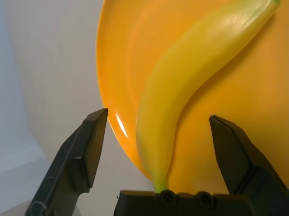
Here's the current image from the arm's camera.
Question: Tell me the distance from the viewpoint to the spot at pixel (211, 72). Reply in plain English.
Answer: In camera coordinates, the spot at pixel (211, 72) has a depth of 10.2 cm.

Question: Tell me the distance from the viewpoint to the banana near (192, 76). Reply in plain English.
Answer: In camera coordinates, the banana near (192, 76) has a depth of 10.2 cm.

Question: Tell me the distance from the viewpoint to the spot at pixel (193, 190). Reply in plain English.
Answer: In camera coordinates, the spot at pixel (193, 190) has a depth of 15.4 cm.

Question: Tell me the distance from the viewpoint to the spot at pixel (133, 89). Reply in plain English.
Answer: In camera coordinates, the spot at pixel (133, 89) has a depth of 17.6 cm.

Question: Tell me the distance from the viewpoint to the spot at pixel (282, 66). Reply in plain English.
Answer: In camera coordinates, the spot at pixel (282, 66) has a depth of 8.9 cm.

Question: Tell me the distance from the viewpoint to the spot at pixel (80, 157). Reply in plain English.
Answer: In camera coordinates, the spot at pixel (80, 157) has a depth of 7.9 cm.

